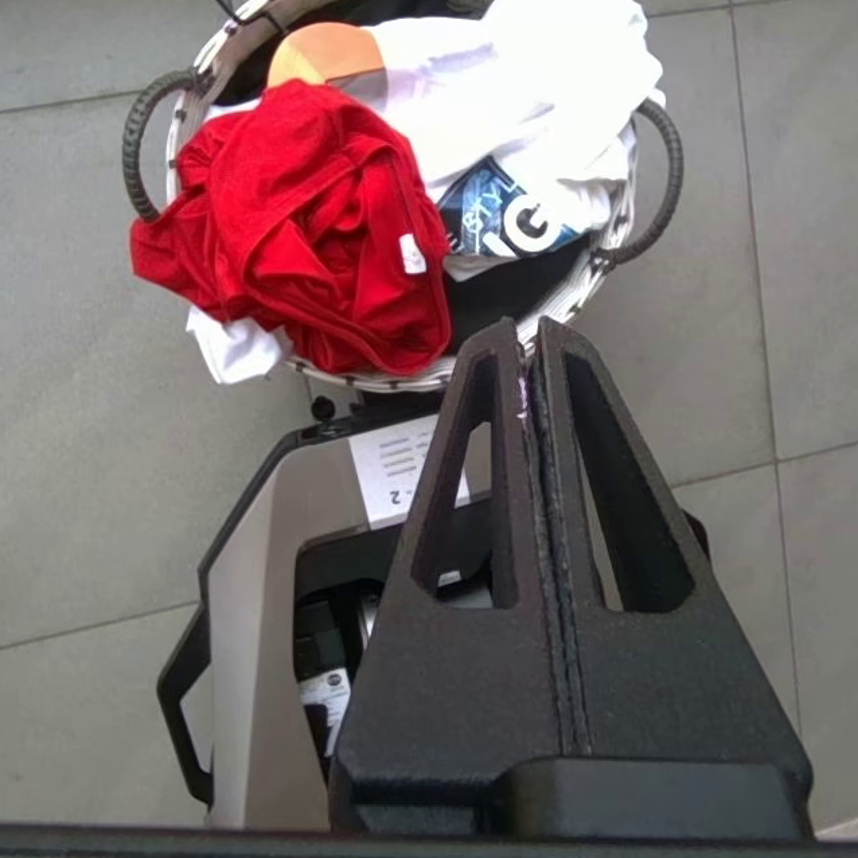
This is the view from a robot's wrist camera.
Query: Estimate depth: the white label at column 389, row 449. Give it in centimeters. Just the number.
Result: 86.1
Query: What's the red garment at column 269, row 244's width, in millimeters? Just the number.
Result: 228
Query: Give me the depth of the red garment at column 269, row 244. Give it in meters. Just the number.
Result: 0.623
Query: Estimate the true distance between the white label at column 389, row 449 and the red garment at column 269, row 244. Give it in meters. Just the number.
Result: 0.297
